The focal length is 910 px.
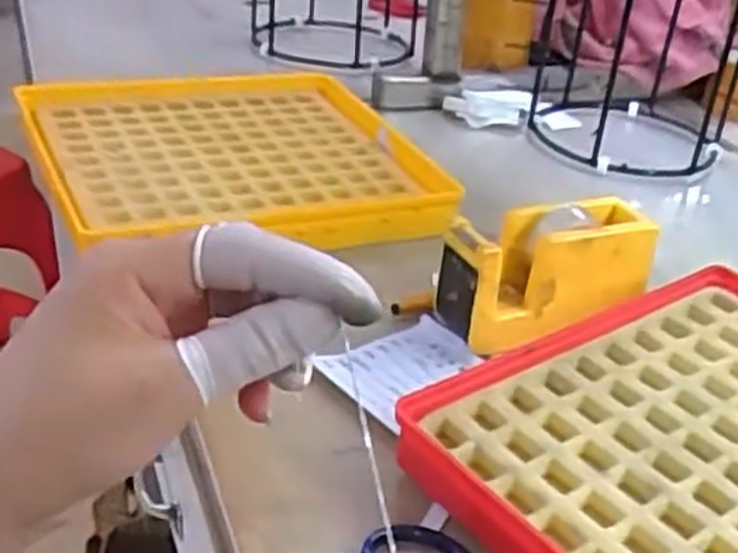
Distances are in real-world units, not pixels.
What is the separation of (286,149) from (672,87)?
1.445 feet

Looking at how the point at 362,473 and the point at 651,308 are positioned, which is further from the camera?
the point at 651,308

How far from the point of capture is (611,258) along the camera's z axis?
0.532 meters

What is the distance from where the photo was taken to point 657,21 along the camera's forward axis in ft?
2.956

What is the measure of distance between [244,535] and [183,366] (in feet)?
0.528

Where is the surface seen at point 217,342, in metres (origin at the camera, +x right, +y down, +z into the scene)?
(-0.043, 0.020, 0.268)

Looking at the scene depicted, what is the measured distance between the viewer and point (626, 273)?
54.4 centimetres

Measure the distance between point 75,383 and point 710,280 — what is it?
42.0 centimetres

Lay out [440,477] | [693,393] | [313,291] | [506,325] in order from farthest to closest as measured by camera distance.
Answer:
[506,325], [693,393], [440,477], [313,291]

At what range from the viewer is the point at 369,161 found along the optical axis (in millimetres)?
719

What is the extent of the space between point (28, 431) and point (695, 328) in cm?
38.4

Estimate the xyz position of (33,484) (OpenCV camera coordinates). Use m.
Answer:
(-0.093, 0.059, 0.260)

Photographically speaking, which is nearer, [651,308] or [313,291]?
[313,291]

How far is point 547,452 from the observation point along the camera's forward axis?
1.371ft

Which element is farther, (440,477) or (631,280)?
(631,280)

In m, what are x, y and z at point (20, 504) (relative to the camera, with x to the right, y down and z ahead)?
(-0.097, 0.065, 0.263)

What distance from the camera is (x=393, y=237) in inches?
25.84

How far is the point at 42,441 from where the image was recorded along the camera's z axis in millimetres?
256

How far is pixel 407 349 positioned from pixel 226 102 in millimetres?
333

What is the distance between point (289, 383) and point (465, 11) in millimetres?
701

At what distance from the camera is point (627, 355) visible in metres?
0.494

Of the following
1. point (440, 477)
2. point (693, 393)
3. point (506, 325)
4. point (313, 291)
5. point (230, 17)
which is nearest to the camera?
point (313, 291)

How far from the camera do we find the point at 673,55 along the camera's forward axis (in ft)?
2.985
